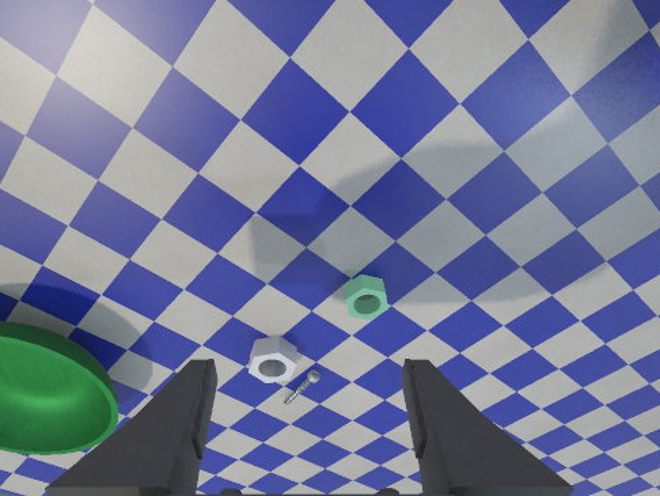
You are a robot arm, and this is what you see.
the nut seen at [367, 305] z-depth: 7.6 inches.
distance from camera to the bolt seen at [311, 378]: 8.5 inches.
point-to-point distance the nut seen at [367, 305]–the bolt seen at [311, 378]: 2.0 inches.
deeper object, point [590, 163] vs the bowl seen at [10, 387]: The bowl seen at [10, 387].
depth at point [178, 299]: 7.4 inches.
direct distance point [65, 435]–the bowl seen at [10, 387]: 1.3 inches.
